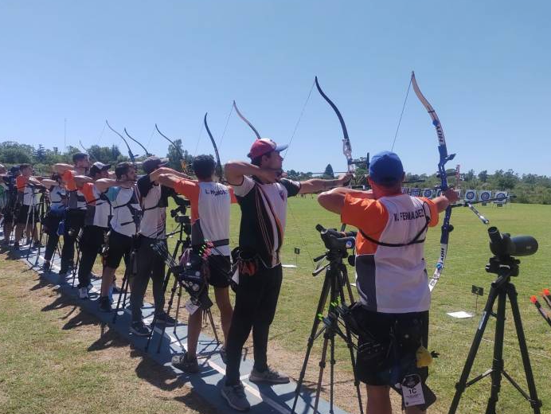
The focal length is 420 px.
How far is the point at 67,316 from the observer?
17.0ft

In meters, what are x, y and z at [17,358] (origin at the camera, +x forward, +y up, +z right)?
(3.87, -1.42, -2.41)

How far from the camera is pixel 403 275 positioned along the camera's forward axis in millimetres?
2225

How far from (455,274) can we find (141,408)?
691 centimetres

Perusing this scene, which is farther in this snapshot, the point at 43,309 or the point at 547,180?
the point at 547,180

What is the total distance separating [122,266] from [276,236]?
5670 millimetres

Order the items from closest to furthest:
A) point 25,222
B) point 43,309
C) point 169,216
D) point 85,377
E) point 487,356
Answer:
1. point 85,377
2. point 487,356
3. point 43,309
4. point 25,222
5. point 169,216

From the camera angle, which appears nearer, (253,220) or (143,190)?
(253,220)

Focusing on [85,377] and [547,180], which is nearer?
[85,377]

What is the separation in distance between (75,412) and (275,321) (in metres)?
2.59

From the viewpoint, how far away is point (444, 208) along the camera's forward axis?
2780 millimetres

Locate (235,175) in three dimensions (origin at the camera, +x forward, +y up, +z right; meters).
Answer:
(2.88, 0.22, -0.28)

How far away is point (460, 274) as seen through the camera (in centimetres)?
832

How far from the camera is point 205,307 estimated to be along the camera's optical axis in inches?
138

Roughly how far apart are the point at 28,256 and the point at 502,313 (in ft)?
29.5

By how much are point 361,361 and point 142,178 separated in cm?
317

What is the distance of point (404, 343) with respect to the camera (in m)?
2.21

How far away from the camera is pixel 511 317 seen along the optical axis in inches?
217

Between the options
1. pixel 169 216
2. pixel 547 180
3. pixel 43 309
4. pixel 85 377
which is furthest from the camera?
pixel 547 180

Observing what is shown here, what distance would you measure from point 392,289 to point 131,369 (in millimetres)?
2664

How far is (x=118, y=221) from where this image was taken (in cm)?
515

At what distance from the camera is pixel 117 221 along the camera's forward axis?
5157 millimetres

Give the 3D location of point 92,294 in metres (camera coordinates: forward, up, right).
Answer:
(6.07, -1.29, -2.67)
